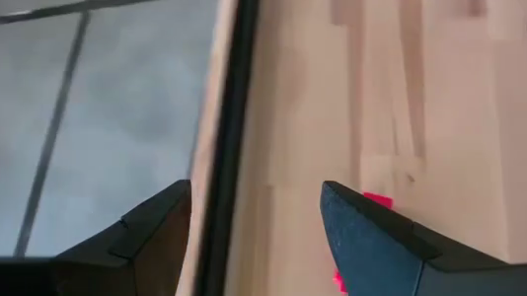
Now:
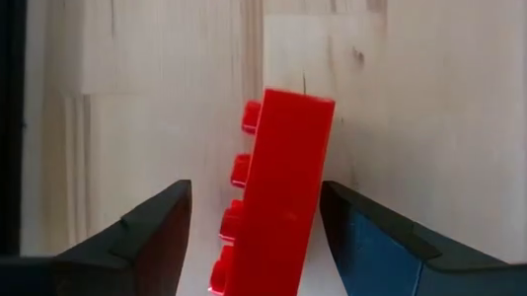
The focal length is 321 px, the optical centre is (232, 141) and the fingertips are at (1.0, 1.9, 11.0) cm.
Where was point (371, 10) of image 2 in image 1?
[417, 156]
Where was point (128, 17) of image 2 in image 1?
[293, 148]
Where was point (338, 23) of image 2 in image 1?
[399, 160]
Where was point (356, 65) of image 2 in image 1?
[408, 182]
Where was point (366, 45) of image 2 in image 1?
[414, 173]
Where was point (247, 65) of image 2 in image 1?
[352, 176]
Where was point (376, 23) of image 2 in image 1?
[419, 162]
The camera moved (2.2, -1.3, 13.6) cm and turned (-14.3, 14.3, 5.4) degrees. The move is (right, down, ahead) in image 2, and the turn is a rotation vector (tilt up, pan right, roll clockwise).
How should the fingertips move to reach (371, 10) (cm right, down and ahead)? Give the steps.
Same point in image 1: (417, 156)
Lens distortion: small
With the camera's turn undone = (417, 156) rotated by (14.3, -14.3, -5.4) degrees = (322, 65)
Parallax in y = 65 - 10 = 55 px
Pixels from centre = 65 - 141 = -76 px
Depth = (focal length * move down - pixels from centre * move ahead) / parallax = (321 * (-1.3) - (-76) * 13.6) / 55 = (-417.3 - (-1033.6)) / 55 = 616.3 / 55 = 11.2 cm
Right of the camera = (x - centre x) * depth / focal length = (371 - 232) * 11.2 / 321 = 4.8 cm
Down from the camera = (y - centre y) * depth / focal length = (10 - 141) * 11.2 / 321 = -4.6 cm
Offset = (right, down, depth) - fingertips = (4.8, -4.6, 11.2) - (1.0, 1.9, 11.0) = (3.8, -6.5, 0.2) cm
Between the fingers? no
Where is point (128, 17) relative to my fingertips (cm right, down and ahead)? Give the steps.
Same point in image 1: (293, 148)
Lens distortion: small
With the camera's turn undone = (293, 148) rotated by (14.3, -14.3, -5.4) degrees = (209, 65)
Parallax in x = 209 - 128 = 81 px
Pixels from centre = 209 - 232 = -23 px
Depth = (focal length * move right - pixels from centre * move ahead) / parallax = (321 * 2.2 - (-23) * 13.6) / 81 = (706.2 - (-312.8)) / 81 = 1019 / 81 = 12.6 cm
Right of the camera = (x - centre x) * depth / focal length = (128 - 232) * 12.6 / 321 = -4.1 cm
Down from the camera = (y - centre y) * depth / focal length = (17 - 141) * 12.6 / 321 = -4.9 cm
Offset = (right, down, depth) - fingertips = (-4.1, -4.9, 12.6) - (1.0, 1.9, 11.0) = (-5.1, -6.8, 1.6) cm
Between the fingers? no
